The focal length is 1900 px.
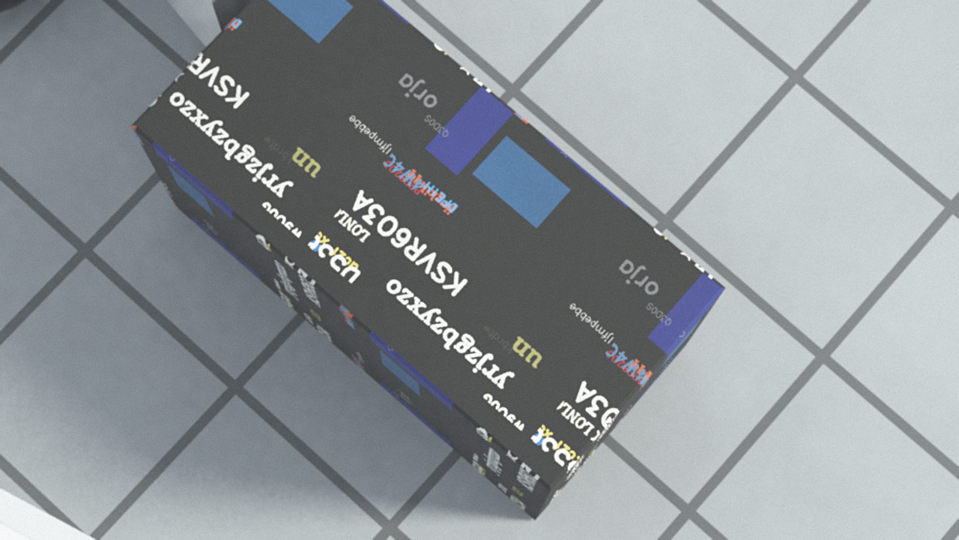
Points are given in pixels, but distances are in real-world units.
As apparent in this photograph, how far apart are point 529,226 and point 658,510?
102 mm

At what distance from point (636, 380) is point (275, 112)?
104 millimetres

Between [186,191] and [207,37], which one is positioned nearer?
[186,191]

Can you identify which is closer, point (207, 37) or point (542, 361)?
point (542, 361)

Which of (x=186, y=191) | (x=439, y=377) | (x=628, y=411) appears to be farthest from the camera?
(x=628, y=411)

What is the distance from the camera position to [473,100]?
44.2 cm

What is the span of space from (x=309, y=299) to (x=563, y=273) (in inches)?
2.62

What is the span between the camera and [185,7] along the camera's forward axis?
1.650 feet

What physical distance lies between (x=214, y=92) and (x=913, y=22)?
20.4cm

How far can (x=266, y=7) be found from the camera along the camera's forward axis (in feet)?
1.464

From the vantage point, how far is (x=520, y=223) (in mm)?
436

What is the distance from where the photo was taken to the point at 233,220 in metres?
0.444

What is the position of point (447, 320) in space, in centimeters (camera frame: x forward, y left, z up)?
(43.1, 0.7, -1.1)

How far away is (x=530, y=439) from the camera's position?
425 mm

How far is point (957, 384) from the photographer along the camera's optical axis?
50.6 centimetres

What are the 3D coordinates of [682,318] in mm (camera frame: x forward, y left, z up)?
(432, -46, -11)

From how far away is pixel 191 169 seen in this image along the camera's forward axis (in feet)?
1.435
